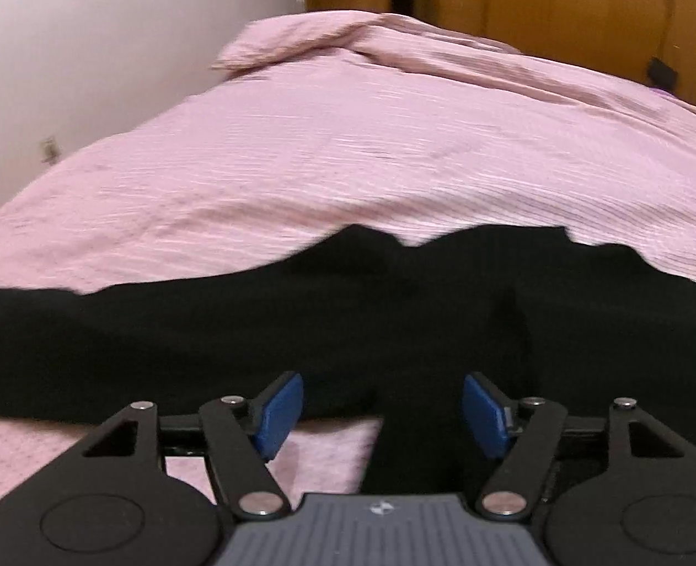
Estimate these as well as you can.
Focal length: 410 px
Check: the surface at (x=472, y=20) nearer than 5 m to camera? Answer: Yes
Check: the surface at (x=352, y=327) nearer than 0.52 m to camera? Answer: Yes
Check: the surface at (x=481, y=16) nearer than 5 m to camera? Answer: Yes
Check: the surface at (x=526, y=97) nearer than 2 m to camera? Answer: Yes
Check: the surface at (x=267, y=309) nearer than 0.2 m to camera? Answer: No
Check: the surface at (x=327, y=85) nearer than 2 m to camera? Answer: Yes
